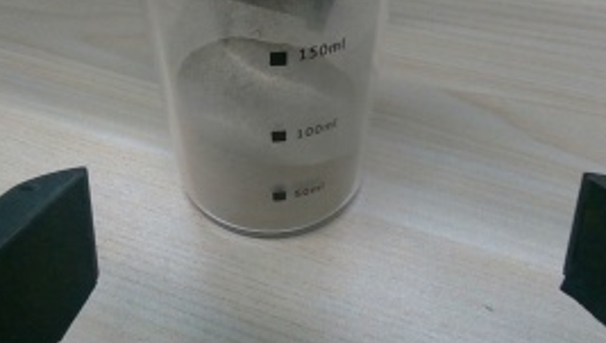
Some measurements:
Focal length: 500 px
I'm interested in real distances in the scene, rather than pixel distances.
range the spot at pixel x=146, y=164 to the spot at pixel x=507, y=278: 14 centimeters.
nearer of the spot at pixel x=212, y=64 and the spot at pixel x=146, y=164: The spot at pixel x=212, y=64.
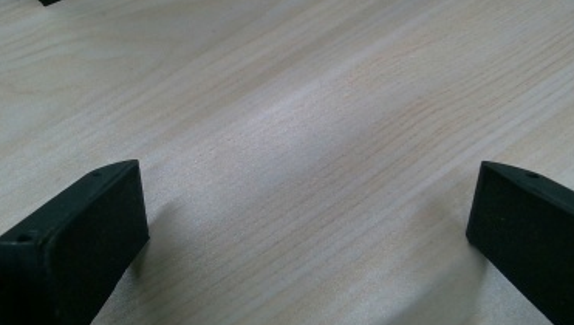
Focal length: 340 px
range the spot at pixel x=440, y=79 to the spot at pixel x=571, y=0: 10 centimeters.
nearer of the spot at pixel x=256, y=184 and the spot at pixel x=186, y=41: The spot at pixel x=256, y=184.
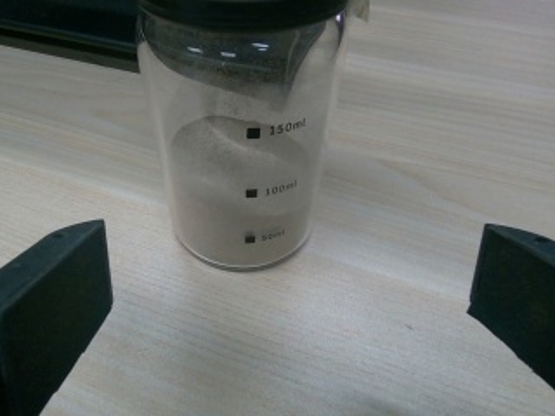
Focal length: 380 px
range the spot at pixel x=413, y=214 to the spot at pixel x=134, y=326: 15 centimeters.
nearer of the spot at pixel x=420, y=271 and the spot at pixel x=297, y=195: The spot at pixel x=297, y=195.
